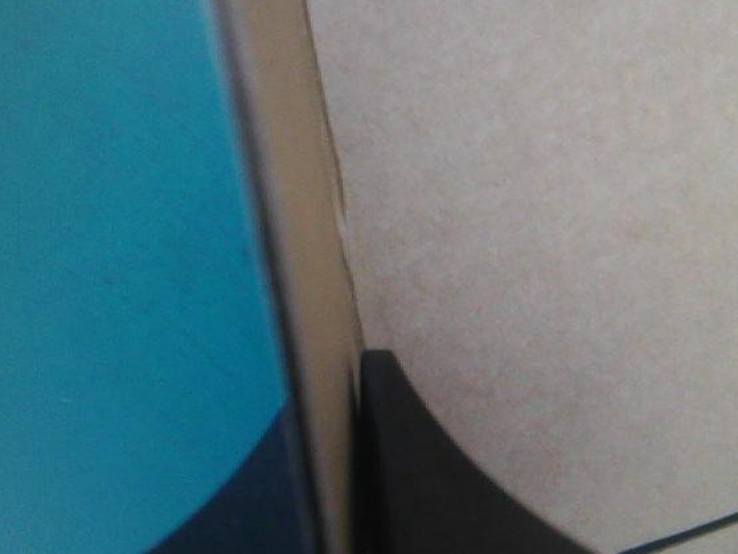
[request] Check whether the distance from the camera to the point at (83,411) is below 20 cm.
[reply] Nope.
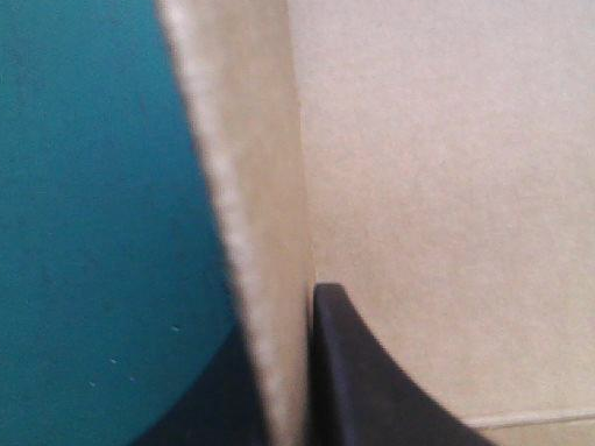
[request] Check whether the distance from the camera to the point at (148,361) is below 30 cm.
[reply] Yep.
